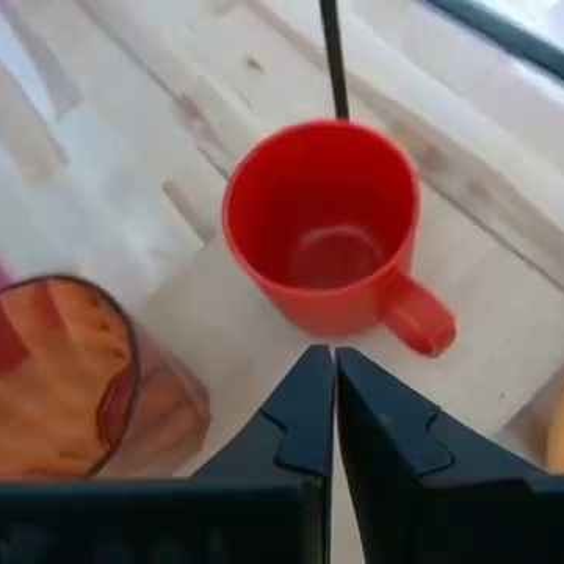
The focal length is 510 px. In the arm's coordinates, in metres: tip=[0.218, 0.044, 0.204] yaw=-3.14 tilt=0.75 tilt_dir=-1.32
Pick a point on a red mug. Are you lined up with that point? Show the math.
Red mug: at (320, 213)
Going straight down, the gripper lands at: (391, 435)
Gap right in the picture ≈ -0.030 m
Gap up in the picture ≈ 0.118 m
Picture right, in the arm's axes = (cos(yaw), sin(yaw)) = (cos(-3.14), sin(-3.14)) = (-1.000, -0.002)
Picture up, in the arm's axes = (-sin(yaw), cos(yaw)) = (0.002, -1.000)
Move = gap right × picture right + gap up × picture up = -0.030 × (-1.000, -0.002) + 0.118 × (0.002, -1.000) = (0.030, -0.118) m
New position = tip + move = (0.218, 0.044) + (0.030, -0.118) = (0.248, -0.074) m
Length of the move = √(0.030² + (-0.118)²) = 0.122 m
Lined up (within 0.02 m)? 0.122 ≥ 0.02, so no
